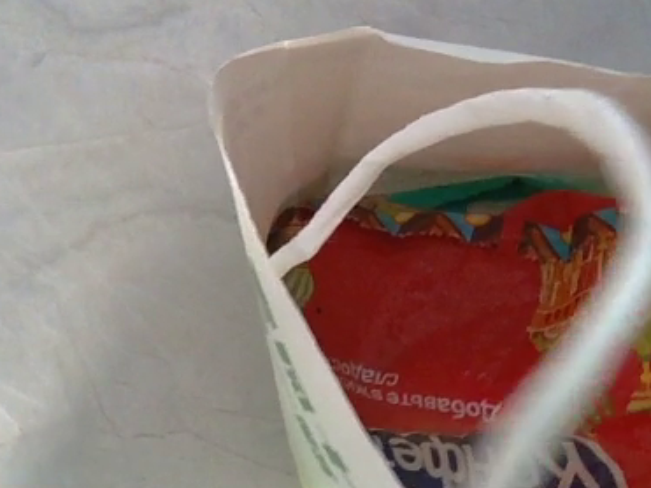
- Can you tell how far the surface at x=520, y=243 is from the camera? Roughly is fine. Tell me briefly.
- The estimated depth of the surface at x=520, y=243 from the camera is 0.23 m.
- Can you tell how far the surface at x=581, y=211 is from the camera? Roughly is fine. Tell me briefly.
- The estimated depth of the surface at x=581, y=211 from the camera is 0.22 m.
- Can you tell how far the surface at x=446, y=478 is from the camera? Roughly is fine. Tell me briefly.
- The estimated depth of the surface at x=446, y=478 from the camera is 0.25 m.
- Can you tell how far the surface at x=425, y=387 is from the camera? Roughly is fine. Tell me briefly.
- The estimated depth of the surface at x=425, y=387 from the camera is 0.23 m.
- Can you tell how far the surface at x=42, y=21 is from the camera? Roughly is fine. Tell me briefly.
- The estimated depth of the surface at x=42, y=21 from the camera is 0.38 m.
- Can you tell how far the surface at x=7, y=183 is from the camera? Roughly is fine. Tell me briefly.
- The estimated depth of the surface at x=7, y=183 from the camera is 0.37 m.
